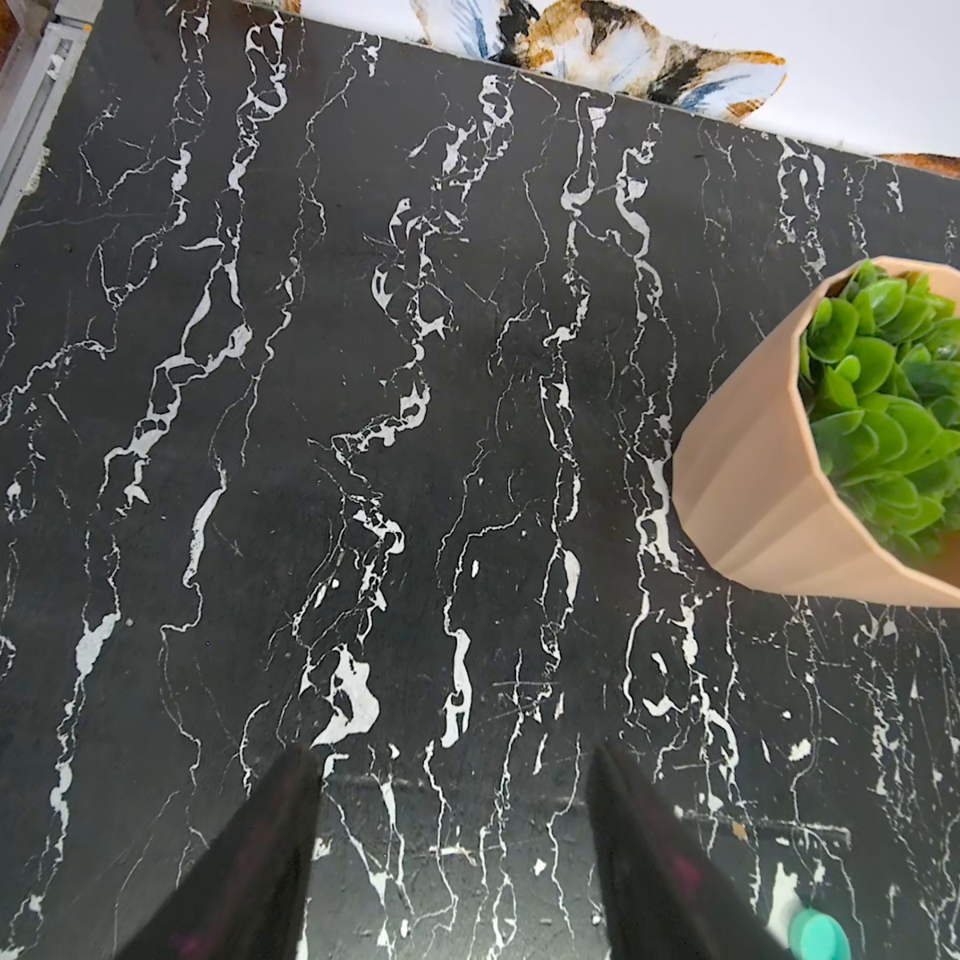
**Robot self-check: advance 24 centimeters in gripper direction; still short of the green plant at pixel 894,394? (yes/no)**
No

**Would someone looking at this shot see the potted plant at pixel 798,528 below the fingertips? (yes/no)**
No

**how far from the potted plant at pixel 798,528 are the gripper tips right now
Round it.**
Around 7 inches

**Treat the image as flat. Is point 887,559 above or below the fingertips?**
Above

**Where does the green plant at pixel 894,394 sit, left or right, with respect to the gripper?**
Right

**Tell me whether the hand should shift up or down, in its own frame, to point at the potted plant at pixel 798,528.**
Down

